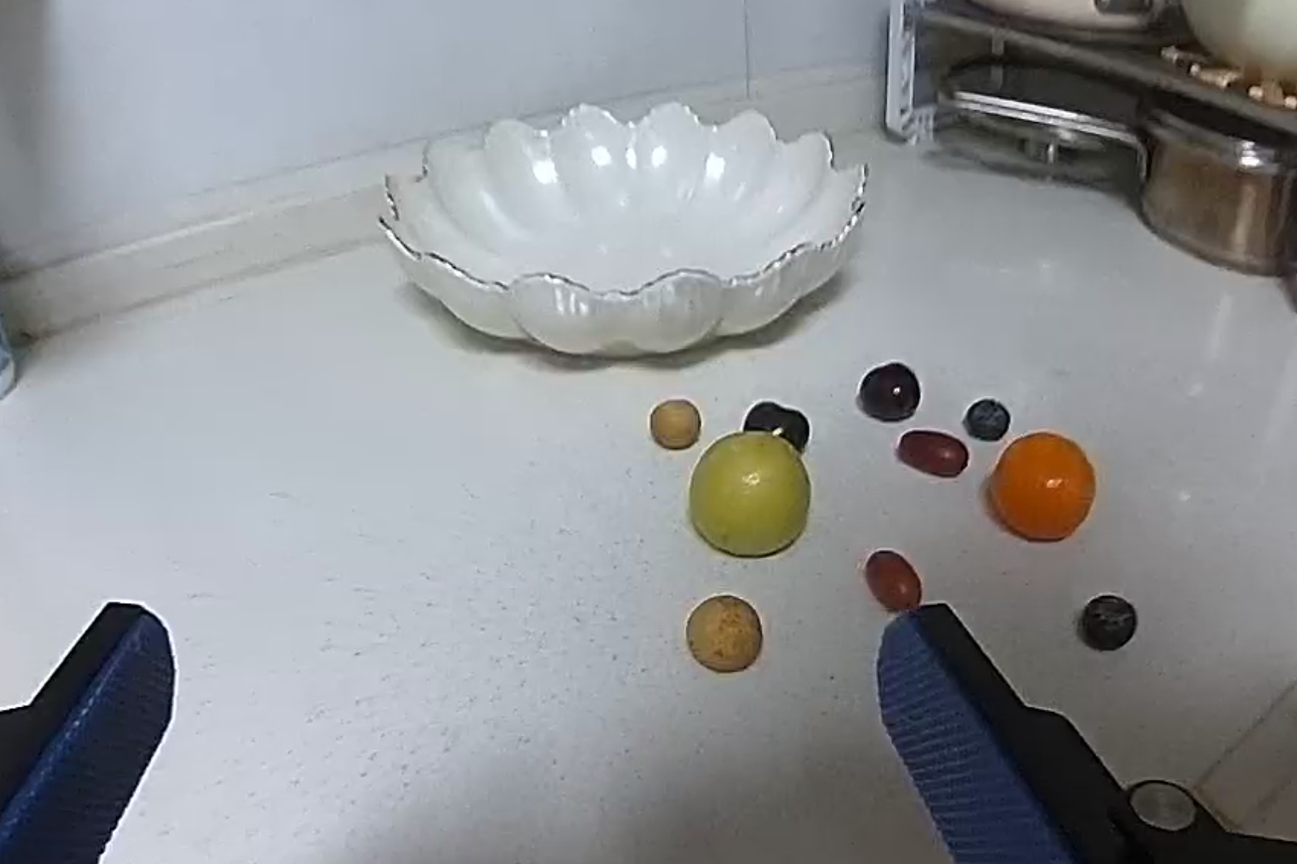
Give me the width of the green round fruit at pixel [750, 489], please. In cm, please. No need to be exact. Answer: 5 cm
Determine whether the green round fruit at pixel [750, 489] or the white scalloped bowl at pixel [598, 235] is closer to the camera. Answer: the green round fruit
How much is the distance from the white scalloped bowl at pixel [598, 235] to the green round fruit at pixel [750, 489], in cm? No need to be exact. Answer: 31 cm
